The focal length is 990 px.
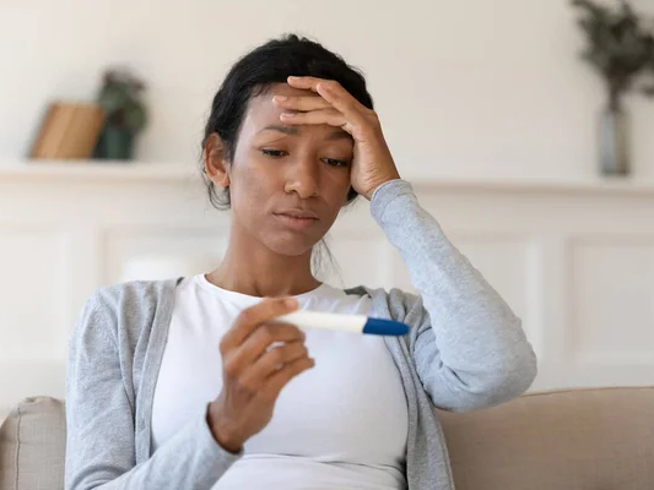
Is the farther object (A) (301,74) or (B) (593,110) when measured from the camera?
(B) (593,110)

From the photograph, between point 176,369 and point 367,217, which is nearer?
point 176,369

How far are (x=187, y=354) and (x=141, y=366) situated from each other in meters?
0.06

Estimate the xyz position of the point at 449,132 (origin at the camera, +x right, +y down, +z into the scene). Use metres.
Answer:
(0.40, -0.36, 3.23)

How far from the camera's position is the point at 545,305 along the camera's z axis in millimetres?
3250

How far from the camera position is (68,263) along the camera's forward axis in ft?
9.82

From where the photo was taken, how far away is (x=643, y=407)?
1.58 m

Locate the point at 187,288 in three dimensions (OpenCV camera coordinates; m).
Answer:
(-0.21, 0.06, 1.46)

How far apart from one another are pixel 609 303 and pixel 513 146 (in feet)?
2.01

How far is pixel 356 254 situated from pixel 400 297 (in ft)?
5.34

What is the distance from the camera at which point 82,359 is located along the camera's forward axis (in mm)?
1315

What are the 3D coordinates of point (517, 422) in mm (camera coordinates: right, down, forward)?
(291, 271, 1522)

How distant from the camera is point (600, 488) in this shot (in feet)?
5.00

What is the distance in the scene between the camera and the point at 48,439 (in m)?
1.40

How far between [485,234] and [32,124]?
1463 mm

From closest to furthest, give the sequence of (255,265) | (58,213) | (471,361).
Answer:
(471,361)
(255,265)
(58,213)

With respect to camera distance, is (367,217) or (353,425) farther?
(367,217)

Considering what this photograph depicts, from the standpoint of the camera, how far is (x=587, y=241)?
3.29m

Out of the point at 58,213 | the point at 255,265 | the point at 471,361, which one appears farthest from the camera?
the point at 58,213

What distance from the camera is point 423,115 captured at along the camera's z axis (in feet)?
10.5

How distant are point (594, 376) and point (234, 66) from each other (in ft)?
7.02

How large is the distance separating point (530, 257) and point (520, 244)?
2.2 inches

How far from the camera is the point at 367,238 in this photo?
10.3 feet
